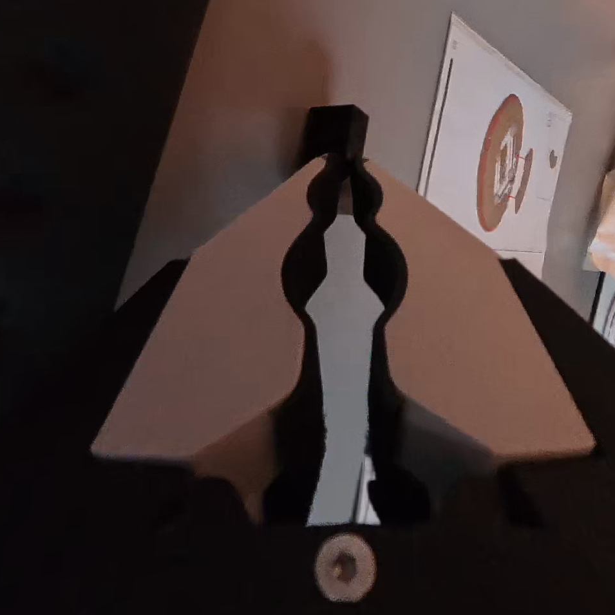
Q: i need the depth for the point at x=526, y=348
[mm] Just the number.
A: 78
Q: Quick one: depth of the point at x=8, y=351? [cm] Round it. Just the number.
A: 10
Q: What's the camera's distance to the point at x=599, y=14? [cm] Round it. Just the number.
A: 32
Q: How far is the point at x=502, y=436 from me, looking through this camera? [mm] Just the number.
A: 68
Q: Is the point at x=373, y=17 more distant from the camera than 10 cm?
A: Yes.
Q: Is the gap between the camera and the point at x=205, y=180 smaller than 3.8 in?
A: No.
